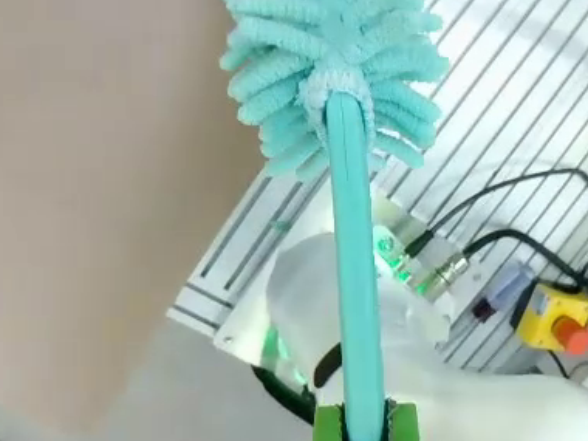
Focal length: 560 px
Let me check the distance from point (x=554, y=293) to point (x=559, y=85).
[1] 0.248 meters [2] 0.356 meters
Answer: [1]
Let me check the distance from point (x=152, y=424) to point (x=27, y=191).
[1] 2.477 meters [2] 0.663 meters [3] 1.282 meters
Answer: [3]
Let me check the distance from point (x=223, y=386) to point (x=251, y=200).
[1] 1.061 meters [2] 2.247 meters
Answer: [1]
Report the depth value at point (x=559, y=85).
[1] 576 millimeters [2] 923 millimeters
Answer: [1]
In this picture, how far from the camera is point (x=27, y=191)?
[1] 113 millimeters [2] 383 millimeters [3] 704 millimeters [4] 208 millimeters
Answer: [2]
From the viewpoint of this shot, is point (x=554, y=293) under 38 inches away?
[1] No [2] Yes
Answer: [2]
